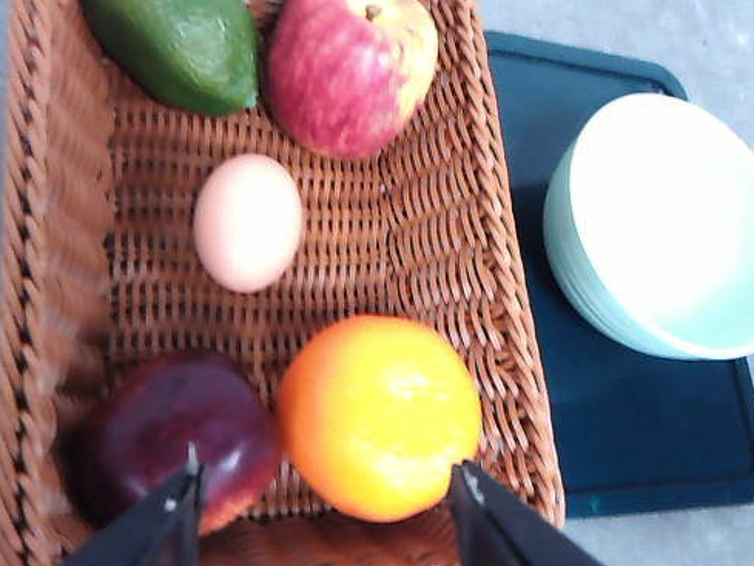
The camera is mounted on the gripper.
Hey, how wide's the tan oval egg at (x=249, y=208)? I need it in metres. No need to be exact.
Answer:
0.04 m
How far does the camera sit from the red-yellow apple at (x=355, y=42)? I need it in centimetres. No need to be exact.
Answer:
27 cm
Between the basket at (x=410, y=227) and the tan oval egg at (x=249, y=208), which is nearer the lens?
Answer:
the tan oval egg
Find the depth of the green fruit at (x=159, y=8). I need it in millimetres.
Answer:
268 mm
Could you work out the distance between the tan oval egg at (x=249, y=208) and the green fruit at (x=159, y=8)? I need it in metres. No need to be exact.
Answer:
0.08 m
